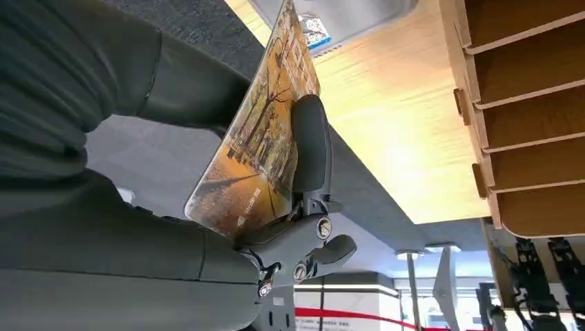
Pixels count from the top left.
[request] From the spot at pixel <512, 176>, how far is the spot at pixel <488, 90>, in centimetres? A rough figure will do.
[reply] About 5 centimetres
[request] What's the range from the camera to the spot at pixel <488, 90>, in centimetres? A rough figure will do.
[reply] About 13 centimetres
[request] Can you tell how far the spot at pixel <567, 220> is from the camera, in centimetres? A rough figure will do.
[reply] About 15 centimetres
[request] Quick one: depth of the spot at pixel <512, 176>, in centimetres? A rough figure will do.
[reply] About 15 centimetres
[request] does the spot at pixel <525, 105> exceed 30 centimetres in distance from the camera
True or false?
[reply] False
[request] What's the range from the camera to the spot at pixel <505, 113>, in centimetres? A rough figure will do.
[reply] About 14 centimetres
